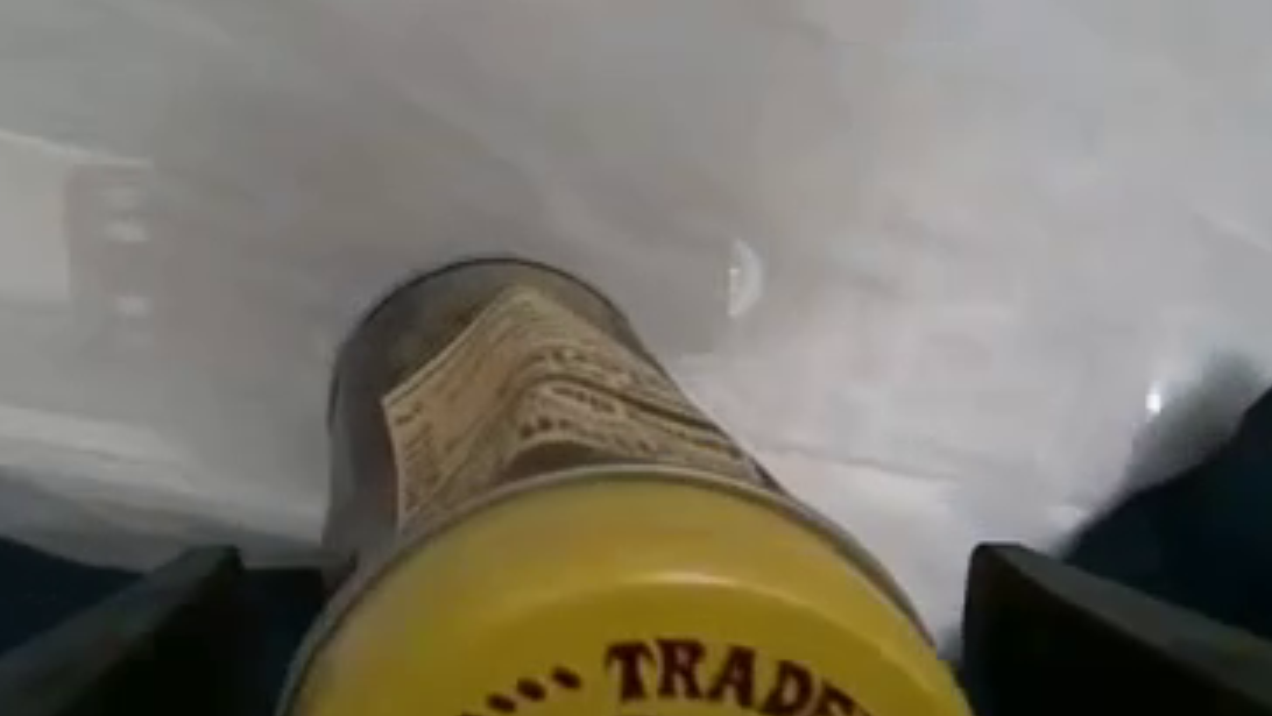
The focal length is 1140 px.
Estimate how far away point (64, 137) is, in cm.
16.8
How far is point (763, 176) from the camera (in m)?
0.19
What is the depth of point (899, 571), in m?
0.21
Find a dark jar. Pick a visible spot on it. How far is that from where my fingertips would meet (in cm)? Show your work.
Where the fingertips would meet: pixel (615, 594), depth ~ 10.9 cm
Dark jar: pixel (578, 644), depth ~ 7.5 cm
Forward = object depth - fingertip depth = 7.5 - 10.9 = -3.4 cm
Right of the fingertips ~ -0.6 cm
Down from the fingertips ~ -0.2 cm
Straight-line distance = sqrt(forward**2 + right**2 + down**2) = sqrt((-3.4)**2 + (-0.6)**2 + (-0.2)**2) = 3.5 cm
